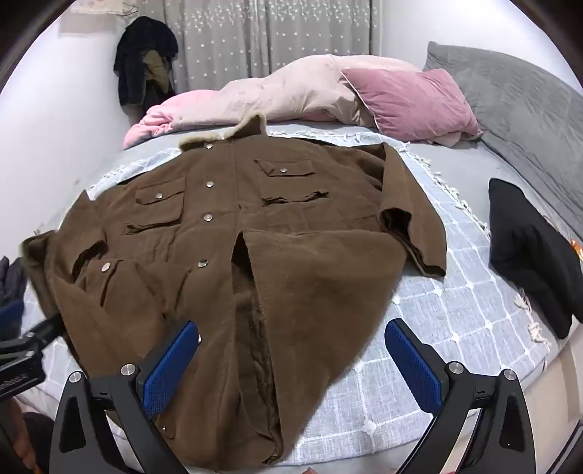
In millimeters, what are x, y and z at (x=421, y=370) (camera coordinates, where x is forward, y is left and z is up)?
(68, -50, -45)

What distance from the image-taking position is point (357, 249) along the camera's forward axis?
0.22 m

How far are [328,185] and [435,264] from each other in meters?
0.20

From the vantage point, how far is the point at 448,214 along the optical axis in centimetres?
38.6

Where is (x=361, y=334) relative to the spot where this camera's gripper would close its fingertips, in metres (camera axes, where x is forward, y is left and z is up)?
(0.066, -0.063, -0.037)

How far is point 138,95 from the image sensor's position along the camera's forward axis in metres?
1.14

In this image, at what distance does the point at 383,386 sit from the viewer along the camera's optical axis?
0.18m

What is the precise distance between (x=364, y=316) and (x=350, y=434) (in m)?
0.12

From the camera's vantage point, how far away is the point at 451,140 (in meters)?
0.71

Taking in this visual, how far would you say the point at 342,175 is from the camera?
0.36m

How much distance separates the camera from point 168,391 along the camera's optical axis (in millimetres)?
67

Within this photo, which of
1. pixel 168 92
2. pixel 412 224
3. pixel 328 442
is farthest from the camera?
pixel 168 92

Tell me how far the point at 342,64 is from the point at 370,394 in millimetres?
928

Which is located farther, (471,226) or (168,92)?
(168,92)

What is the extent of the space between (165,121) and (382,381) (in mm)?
1274

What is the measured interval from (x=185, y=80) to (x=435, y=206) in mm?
2239

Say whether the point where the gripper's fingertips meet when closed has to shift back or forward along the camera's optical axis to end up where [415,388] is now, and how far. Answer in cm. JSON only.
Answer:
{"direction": "back", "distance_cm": 5.9}

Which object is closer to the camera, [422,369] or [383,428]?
[422,369]

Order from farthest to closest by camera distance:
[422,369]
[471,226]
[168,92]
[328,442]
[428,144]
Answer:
1. [168,92]
2. [428,144]
3. [471,226]
4. [328,442]
5. [422,369]

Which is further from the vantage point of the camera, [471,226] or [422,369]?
[471,226]

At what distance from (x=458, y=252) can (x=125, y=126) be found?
2142 mm

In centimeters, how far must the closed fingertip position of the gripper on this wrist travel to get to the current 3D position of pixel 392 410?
15.3

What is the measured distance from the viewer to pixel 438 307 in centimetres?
24.7

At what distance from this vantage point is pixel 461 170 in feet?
1.83

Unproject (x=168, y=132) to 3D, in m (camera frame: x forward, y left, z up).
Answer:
(0.860, 0.606, 0.594)

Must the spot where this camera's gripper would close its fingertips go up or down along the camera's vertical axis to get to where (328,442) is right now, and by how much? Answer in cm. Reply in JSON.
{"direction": "down", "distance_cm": 13.5}

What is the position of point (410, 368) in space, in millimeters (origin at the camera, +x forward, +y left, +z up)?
(78, -50, -48)
